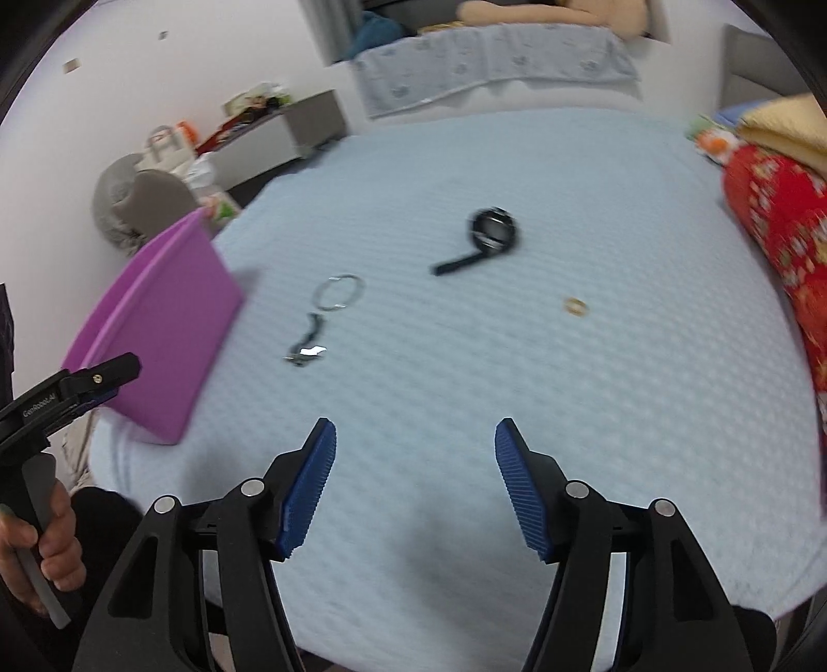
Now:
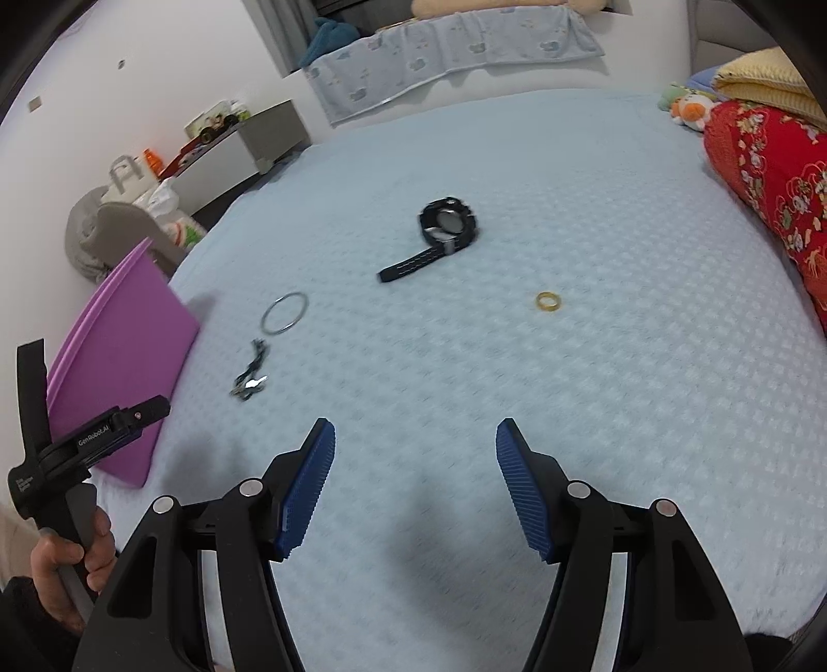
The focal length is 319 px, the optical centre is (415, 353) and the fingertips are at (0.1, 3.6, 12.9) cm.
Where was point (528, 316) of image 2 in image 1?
[559, 317]
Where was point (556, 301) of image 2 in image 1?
[582, 307]
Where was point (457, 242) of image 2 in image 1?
[500, 248]
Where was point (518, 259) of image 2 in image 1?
[552, 269]
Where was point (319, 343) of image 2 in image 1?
[375, 322]
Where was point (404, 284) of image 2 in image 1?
[453, 279]
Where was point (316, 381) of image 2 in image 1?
[375, 354]
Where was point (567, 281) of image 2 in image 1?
[592, 292]
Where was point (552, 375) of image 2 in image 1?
[577, 365]
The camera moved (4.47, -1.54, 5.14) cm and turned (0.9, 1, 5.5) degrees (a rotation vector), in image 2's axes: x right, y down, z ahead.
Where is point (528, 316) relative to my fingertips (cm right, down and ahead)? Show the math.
Match in image 1: (559, 317)
Lens distortion: too large to triangulate
Depth ≈ 26.5 cm
Right of the camera ≈ 9.9 cm
Down from the camera ≈ -3.2 cm
Offset = (right, down, depth) - fingertips = (9.9, -3.2, 26.5) - (0.1, 3.6, 12.9) = (9.8, -6.8, 13.6) cm
Between the fingers? no
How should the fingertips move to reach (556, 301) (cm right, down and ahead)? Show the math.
Match in image 1: (582, 307)
Lens distortion: too large to triangulate
Depth ≈ 26.5 cm
Right of the camera ≈ 12.7 cm
Down from the camera ≈ -4.7 cm
Offset = (right, down, depth) - fingertips = (12.7, -4.7, 26.5) - (0.1, 3.6, 12.9) = (12.6, -8.3, 13.6) cm
Between the fingers? no
